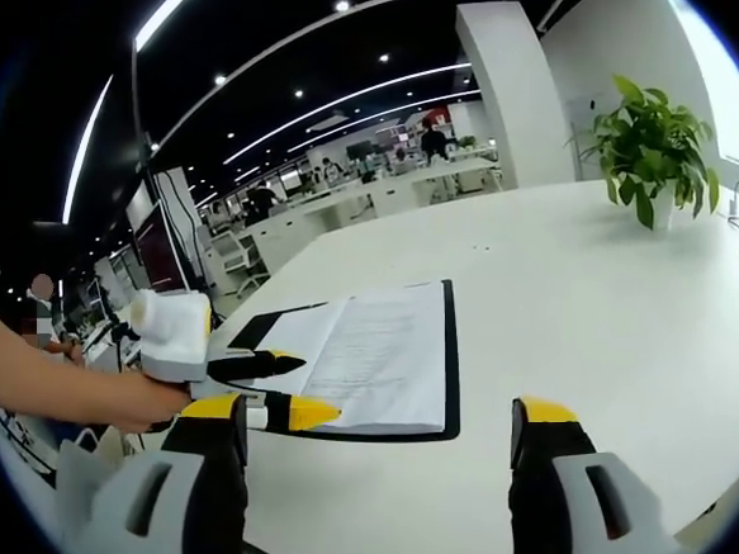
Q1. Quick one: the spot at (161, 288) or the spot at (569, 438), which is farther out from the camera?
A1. the spot at (161, 288)

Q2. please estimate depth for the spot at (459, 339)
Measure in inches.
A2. 13.3 inches

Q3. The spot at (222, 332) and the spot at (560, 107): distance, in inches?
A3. 128.2 inches

